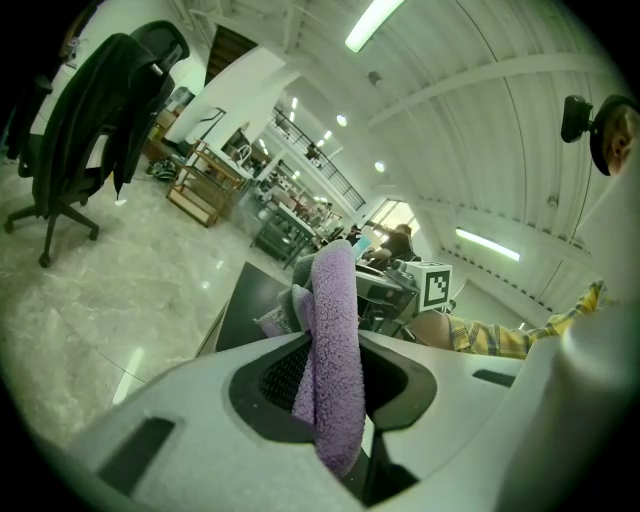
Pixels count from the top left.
depth of point column 425, row 130
Use a full sentence. Answer: In camera coordinates, point column 425, row 130 has a depth of 1.53 metres.
Estimate how far from the lens point column 411, row 143 is. Use a full sentence. Answer: The scene depth at point column 411, row 143 is 1.94 metres.
what depth is point column 199, row 230 at
Use a full sentence. Answer: Relative to the camera, point column 199, row 230 sits at a depth of 1.43 metres.
Find out if point column 241, row 156 is farther than 4.6 metres from the camera Answer: no
Is point column 373, row 289 or point column 279, row 286 the nearer one? Use a full sentence. Answer: Point column 373, row 289 and point column 279, row 286 differ in depth, and the closer of them is point column 373, row 289.
